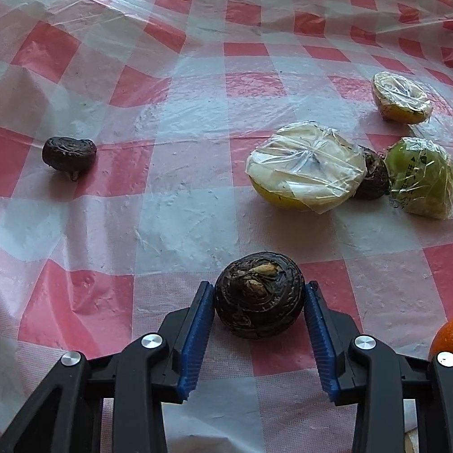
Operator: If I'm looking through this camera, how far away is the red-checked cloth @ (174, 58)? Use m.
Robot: 0.276
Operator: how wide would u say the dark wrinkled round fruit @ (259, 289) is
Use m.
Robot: 0.037
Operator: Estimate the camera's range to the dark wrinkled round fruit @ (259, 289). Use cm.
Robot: 10.6
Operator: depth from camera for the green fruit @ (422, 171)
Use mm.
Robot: 152
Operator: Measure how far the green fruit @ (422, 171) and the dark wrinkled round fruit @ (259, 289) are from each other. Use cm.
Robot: 12.7
